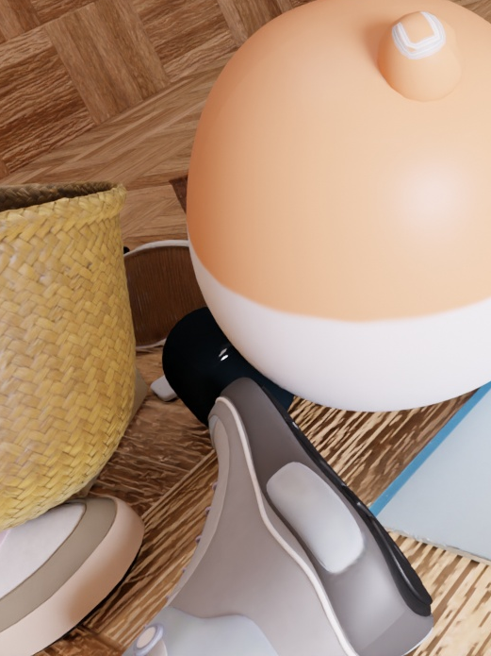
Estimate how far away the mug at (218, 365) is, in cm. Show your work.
Edges: (191, 312), (287, 411)
Real span ~ 10.8 cm
Apparent span = sqrt((287 - 191)**2 + (411 - 312)**2) = 138 px
Focal length ~ 860 px
Depth = focal length * real span / apparent span = 860 * 10.8 / 138 = 67.3 cm
